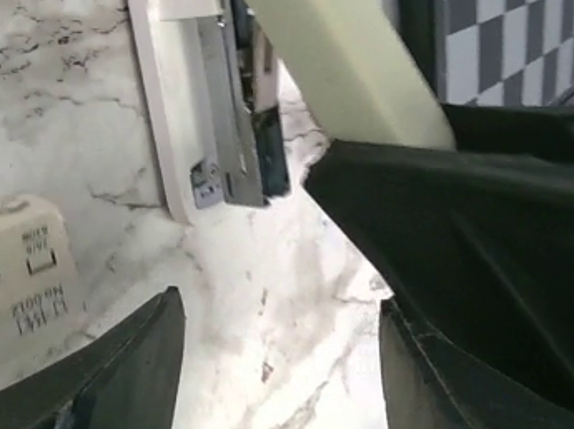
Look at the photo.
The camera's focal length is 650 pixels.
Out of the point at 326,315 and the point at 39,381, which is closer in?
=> Closer: the point at 39,381
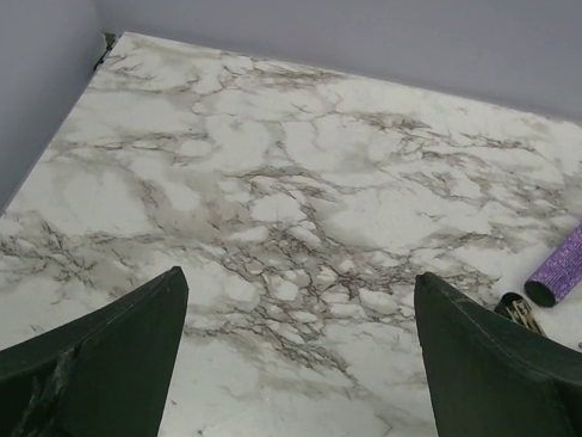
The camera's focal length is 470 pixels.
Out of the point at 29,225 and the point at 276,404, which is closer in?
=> Closer: the point at 276,404
